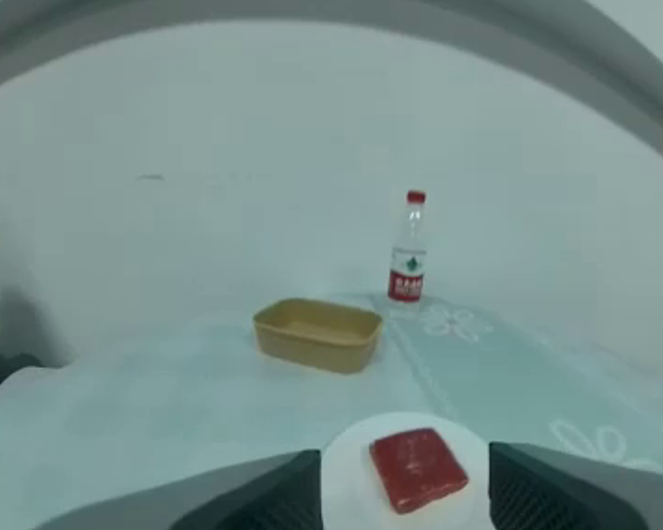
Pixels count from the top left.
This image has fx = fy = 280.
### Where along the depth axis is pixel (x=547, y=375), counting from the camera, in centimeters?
31.3 centimeters.

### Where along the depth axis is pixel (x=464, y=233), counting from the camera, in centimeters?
63.6 centimeters.

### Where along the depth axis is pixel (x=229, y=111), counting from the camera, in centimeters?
60.3 centimeters.

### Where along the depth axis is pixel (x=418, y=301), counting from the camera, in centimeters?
51.2 centimeters.

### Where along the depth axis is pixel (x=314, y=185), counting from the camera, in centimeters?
63.1 centimeters.

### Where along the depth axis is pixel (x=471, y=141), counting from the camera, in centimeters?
59.3 centimeters.

